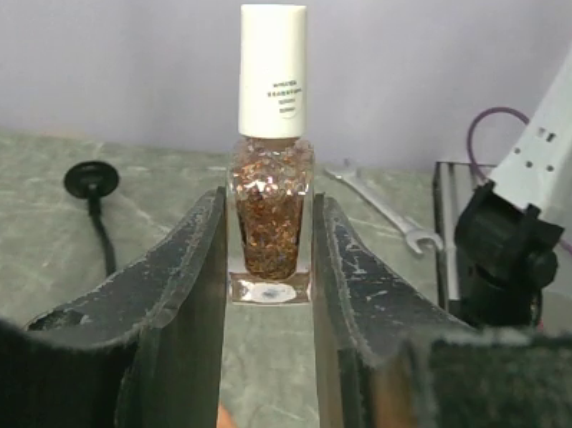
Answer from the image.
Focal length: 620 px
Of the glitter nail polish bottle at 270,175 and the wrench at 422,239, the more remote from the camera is the wrench.
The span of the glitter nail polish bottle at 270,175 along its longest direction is 0.06 metres.
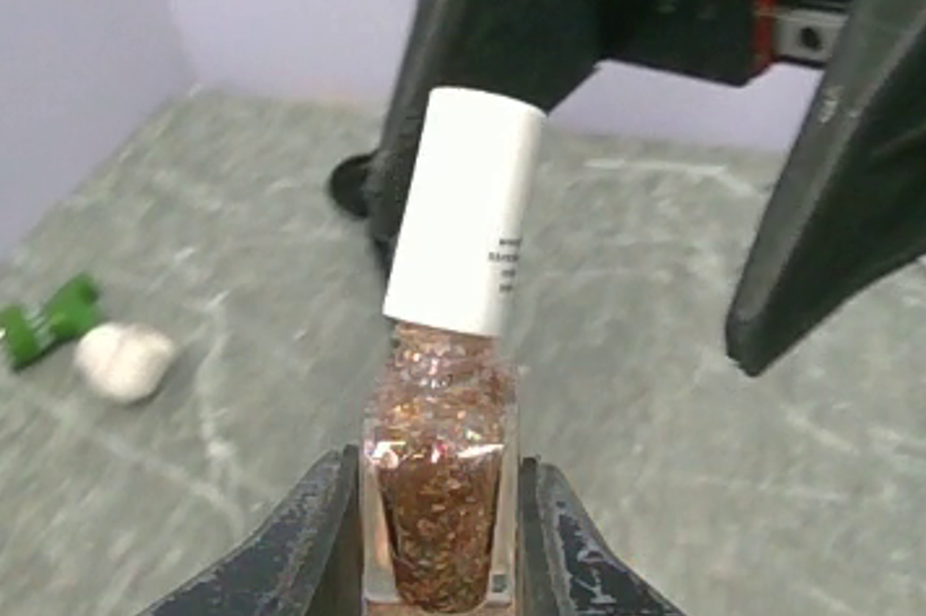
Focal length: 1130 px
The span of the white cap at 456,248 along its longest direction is 0.03 metres.
